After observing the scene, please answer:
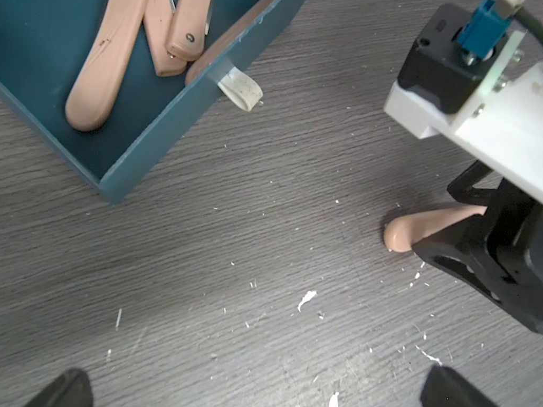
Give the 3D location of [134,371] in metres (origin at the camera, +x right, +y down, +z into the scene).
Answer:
(-0.075, 0.086, 0.192)

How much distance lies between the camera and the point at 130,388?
0.190 meters

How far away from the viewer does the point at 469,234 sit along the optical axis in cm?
17.5

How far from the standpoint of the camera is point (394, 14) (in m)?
0.300

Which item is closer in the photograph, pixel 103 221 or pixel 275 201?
pixel 103 221

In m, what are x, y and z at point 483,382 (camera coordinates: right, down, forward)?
(0.148, 0.118, 0.264)

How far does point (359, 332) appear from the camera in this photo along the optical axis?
240 mm

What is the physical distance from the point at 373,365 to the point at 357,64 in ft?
0.671

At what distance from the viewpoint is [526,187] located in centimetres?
15.4

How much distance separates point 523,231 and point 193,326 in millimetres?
169

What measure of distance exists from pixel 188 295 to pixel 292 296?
0.066 meters

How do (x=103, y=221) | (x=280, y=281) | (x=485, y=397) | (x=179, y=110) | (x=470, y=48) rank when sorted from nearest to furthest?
(x=485, y=397), (x=470, y=48), (x=179, y=110), (x=103, y=221), (x=280, y=281)

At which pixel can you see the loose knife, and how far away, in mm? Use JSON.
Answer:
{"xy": [408, 230], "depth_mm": 248}

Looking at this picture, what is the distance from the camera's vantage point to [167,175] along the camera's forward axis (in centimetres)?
21.6

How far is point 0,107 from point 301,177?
0.610ft

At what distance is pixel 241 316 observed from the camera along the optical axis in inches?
8.52

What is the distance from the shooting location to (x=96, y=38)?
20.1cm

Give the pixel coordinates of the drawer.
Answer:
(169, 137)

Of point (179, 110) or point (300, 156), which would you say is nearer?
point (179, 110)
